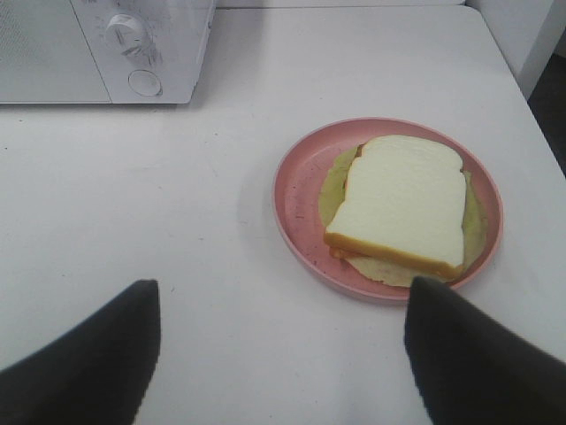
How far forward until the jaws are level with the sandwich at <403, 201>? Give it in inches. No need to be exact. Approx. 10 inches
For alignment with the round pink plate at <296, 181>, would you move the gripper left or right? Right
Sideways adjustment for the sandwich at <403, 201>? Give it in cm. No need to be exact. 11 centimeters right
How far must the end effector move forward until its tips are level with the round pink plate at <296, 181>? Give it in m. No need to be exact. Approx. 0.32 meters
